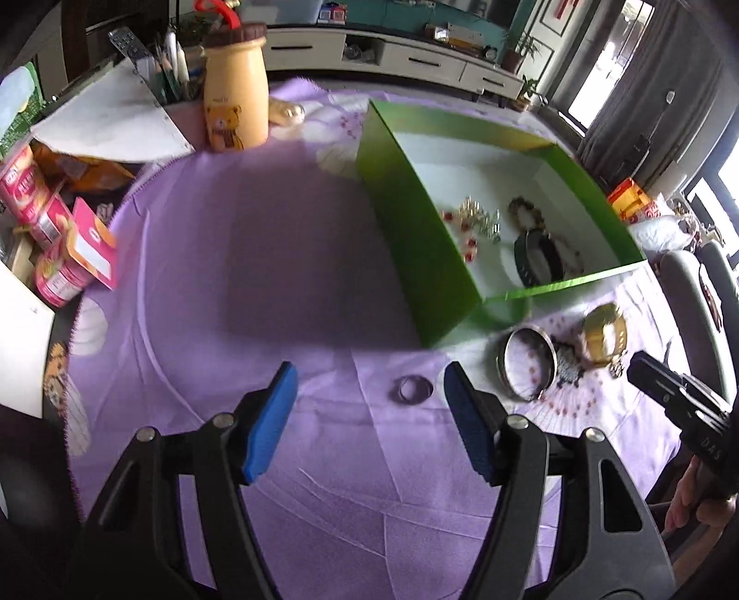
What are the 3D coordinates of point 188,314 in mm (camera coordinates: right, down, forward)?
(-121, 14, 162)

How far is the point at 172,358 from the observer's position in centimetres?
14.5

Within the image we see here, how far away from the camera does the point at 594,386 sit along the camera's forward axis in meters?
0.195

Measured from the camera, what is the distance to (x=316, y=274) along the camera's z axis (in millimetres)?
196

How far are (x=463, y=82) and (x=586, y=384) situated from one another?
2.118 metres

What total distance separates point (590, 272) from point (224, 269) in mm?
375

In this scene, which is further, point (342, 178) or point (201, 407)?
point (342, 178)

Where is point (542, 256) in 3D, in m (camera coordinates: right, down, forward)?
(0.178, -0.037, 0.253)

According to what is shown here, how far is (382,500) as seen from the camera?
131 millimetres

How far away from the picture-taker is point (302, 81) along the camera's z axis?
1.110 ft

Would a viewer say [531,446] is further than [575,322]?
No

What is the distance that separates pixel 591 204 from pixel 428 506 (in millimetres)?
364

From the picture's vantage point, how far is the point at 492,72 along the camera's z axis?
4.778ft

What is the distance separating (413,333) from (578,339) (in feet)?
0.584

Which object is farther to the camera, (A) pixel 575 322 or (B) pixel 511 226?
(B) pixel 511 226

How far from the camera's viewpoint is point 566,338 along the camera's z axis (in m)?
0.215

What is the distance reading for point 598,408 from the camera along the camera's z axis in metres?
0.184

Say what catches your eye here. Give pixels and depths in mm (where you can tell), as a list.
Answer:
- yellow bear bottle (236, 93): 196 mm
- dark watch (538, 256): 255 mm
- small ring (416, 390)
- green box (407, 222): 180 mm
- silver bangle (527, 369)
